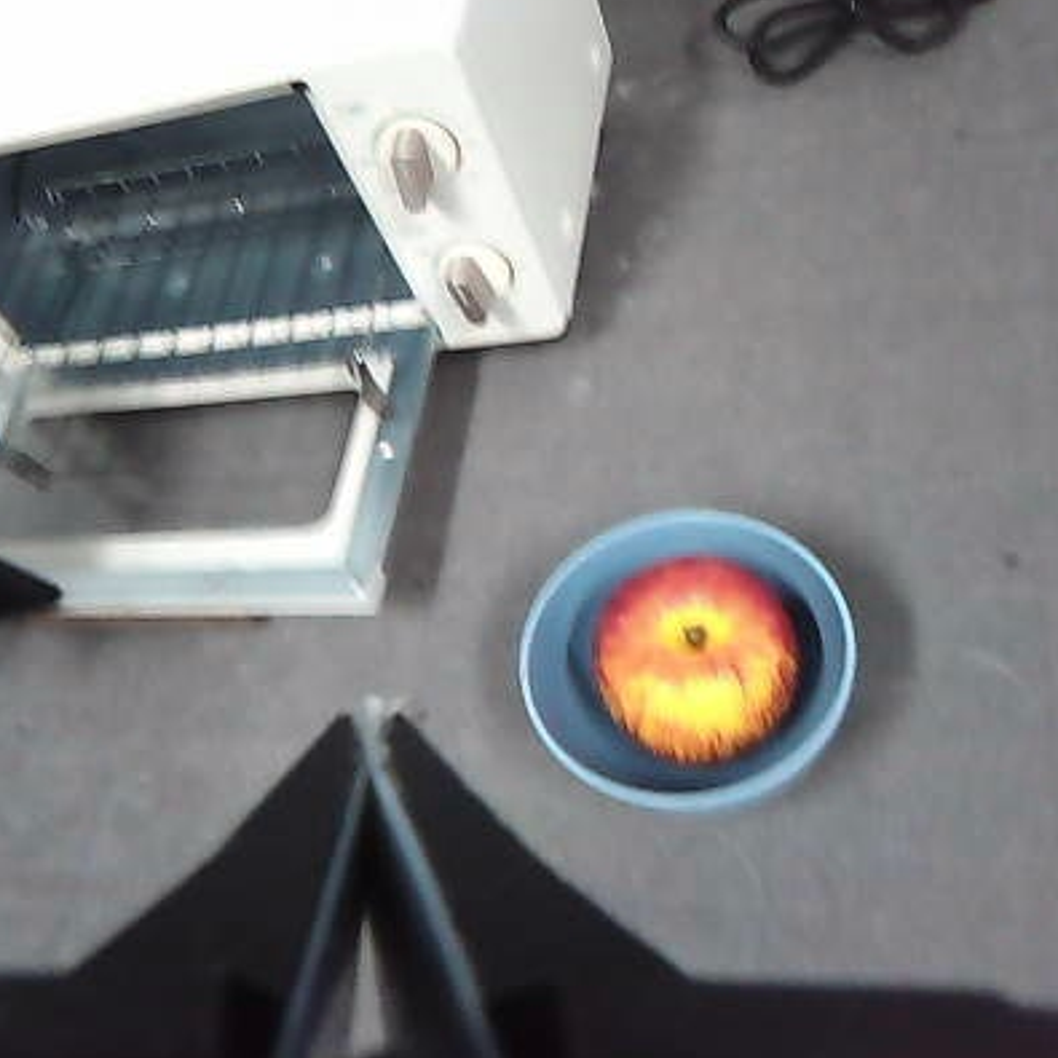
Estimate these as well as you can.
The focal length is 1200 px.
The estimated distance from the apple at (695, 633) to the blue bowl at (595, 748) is 6.2cm.
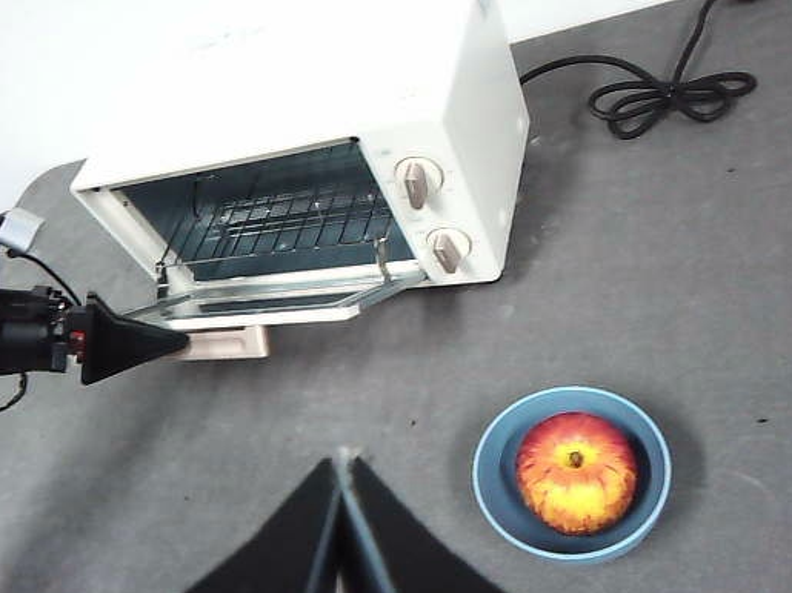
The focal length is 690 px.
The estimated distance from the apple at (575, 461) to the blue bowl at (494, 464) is 6.1cm.
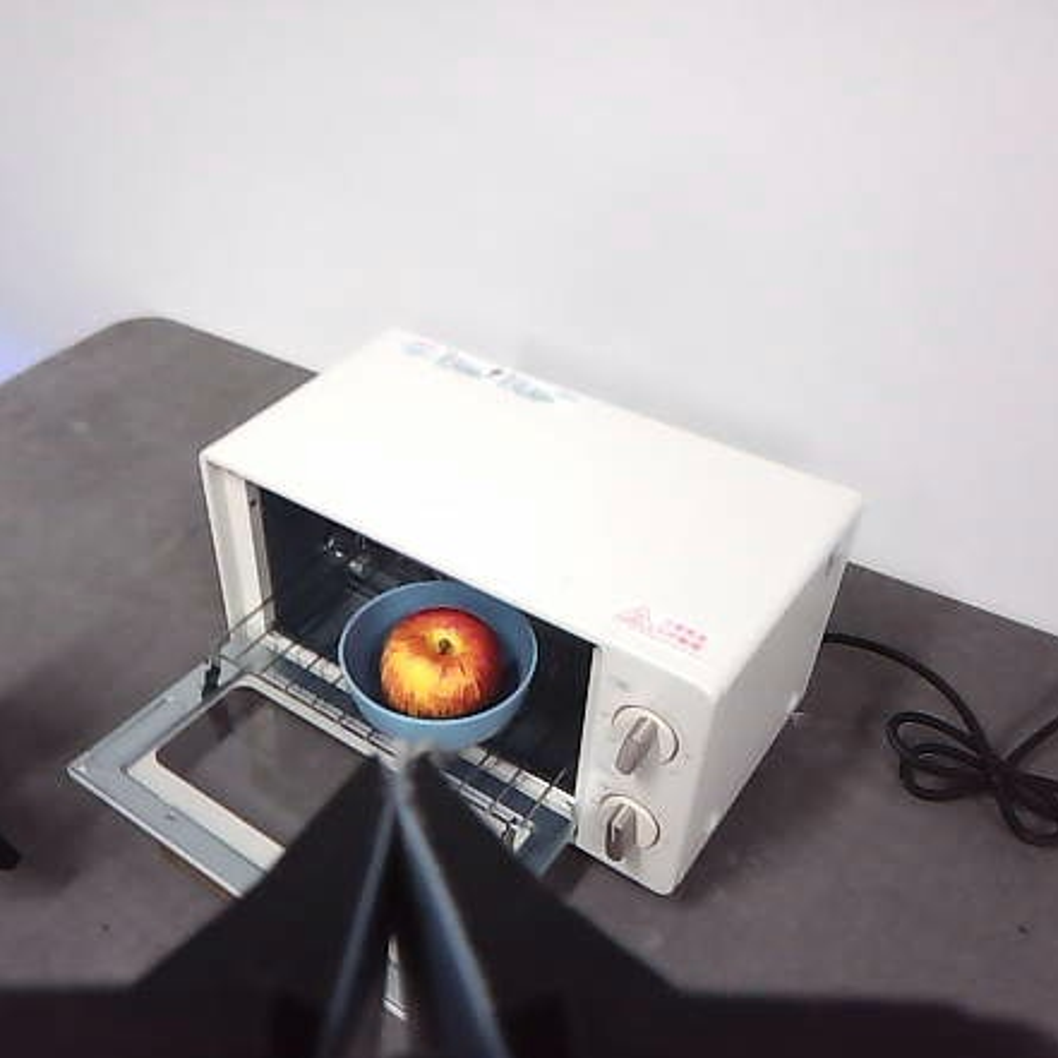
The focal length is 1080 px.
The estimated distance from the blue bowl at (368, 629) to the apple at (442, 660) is 6.5cm.
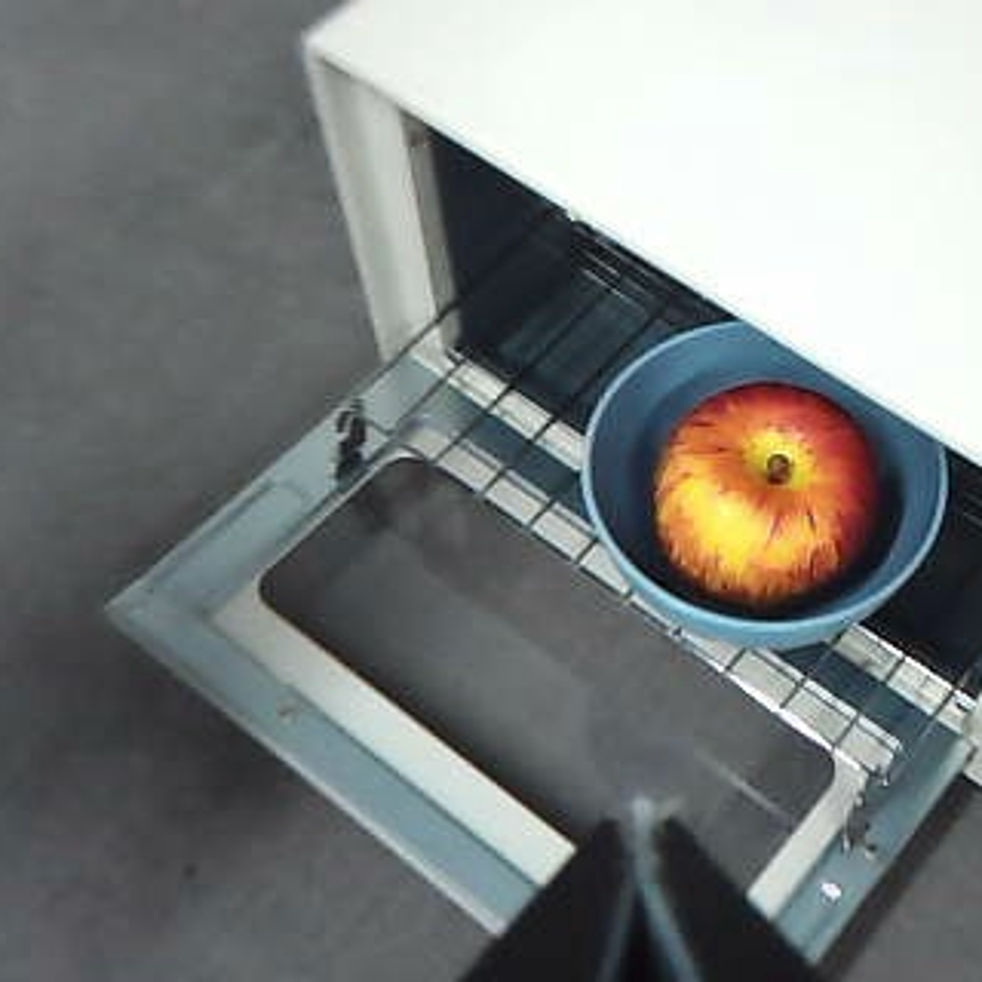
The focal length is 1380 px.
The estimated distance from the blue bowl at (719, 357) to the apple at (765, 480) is 6.4cm.
